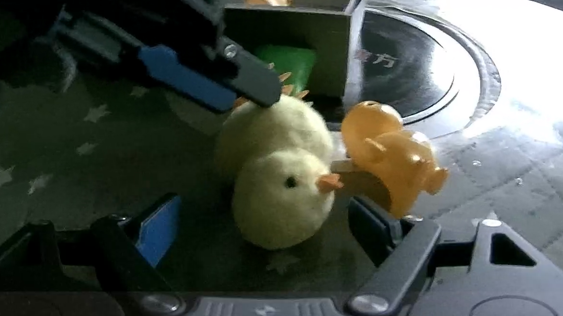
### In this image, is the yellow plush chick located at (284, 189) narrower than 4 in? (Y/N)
Y

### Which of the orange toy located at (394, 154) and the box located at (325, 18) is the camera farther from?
the box

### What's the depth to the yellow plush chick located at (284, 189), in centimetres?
14.7 cm

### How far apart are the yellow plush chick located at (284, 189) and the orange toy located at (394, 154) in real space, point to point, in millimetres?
58 mm

